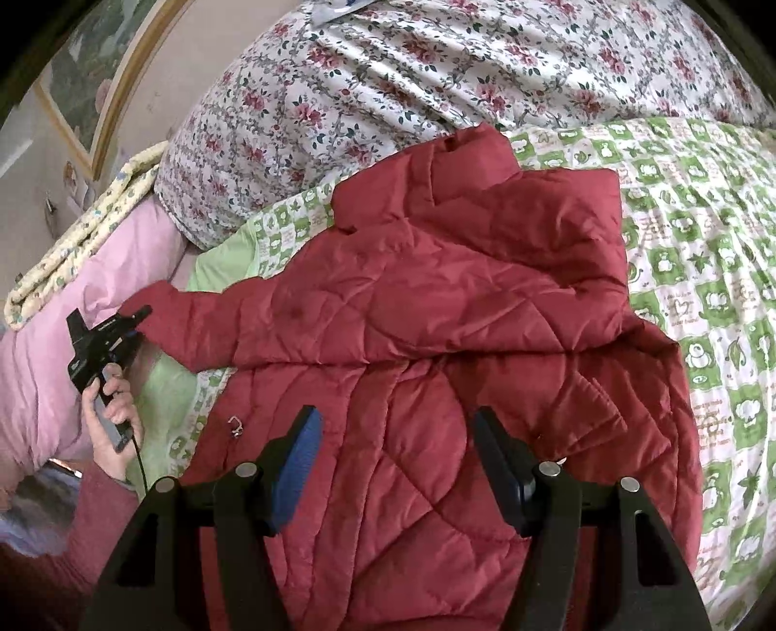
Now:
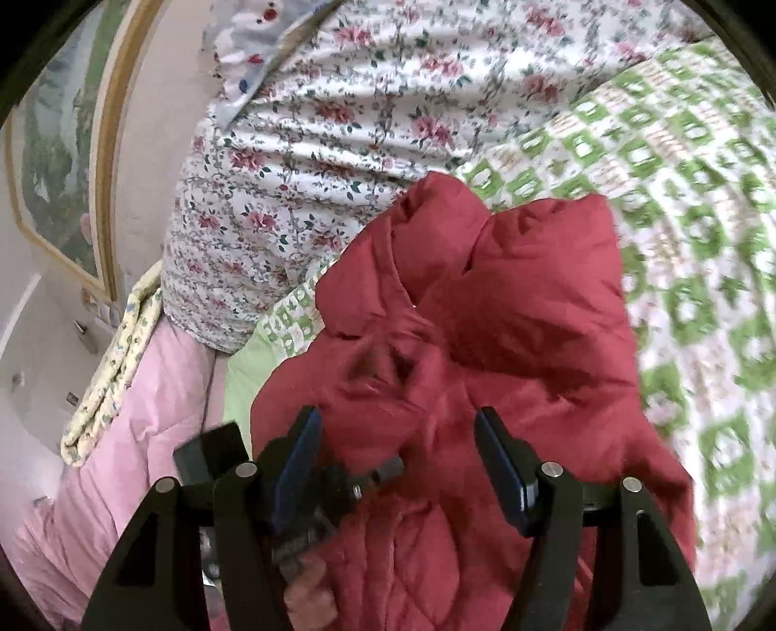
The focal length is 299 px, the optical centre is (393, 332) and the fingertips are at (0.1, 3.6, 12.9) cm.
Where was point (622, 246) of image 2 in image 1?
[621, 217]
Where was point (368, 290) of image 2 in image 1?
[394, 196]
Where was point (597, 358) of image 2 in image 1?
[600, 257]
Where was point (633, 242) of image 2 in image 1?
[630, 217]
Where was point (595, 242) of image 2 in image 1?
[610, 194]
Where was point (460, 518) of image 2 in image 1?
[470, 382]
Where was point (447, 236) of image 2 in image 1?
[485, 169]
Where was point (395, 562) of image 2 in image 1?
[387, 428]
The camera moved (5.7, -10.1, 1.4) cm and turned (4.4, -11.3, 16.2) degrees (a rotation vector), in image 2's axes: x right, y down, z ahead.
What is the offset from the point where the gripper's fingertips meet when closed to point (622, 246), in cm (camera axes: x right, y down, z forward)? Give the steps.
Same point in image 1: (621, 217)
Lens distortion: too large to triangulate
Estimated depth: about 17.1 cm
Right of the camera: about 17.4 cm
Down from the camera: about -6.5 cm
From the fingertips = (right, down, depth) - fingertips = (17.4, -6.5, 17.1) - (0.1, 3.6, 12.9) = (17.3, -10.1, 4.2) cm
Between the fingers? no
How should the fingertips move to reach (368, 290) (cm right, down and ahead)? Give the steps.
Same point in image 1: (394, 196)
Lens distortion: too large to triangulate
Estimated depth: about 35.0 cm
Right of the camera = (x - centre x) * depth / focal length = (368 - 393) * 35.0 / 299 = -2.9 cm
Down from the camera = (y - centre y) * depth / focal length = (290 - 332) * 35.0 / 299 = -4.9 cm
From the fingertips = (right, down, depth) - fingertips = (-2.9, -4.9, 35.0) - (0.1, 3.6, 12.9) = (-3.0, -8.5, 22.1) cm
Between the fingers? no
